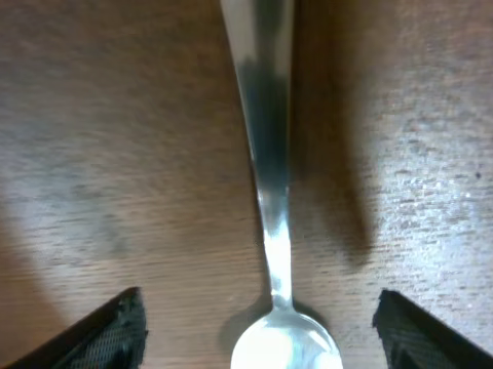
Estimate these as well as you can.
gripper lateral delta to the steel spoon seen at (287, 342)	1 cm right.
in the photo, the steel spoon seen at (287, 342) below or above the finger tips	Below.
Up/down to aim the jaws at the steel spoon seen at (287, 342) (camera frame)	Down.
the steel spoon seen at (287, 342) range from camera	11 cm.
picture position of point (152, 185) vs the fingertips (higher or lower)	Higher.
